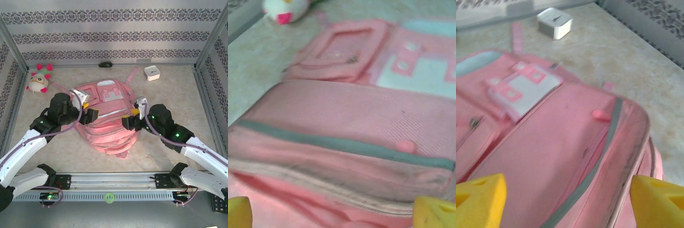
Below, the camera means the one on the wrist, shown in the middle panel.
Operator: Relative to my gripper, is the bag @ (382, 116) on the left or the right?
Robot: Confirmed: right.
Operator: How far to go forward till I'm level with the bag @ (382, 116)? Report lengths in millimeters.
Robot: 139 mm along the approach axis.
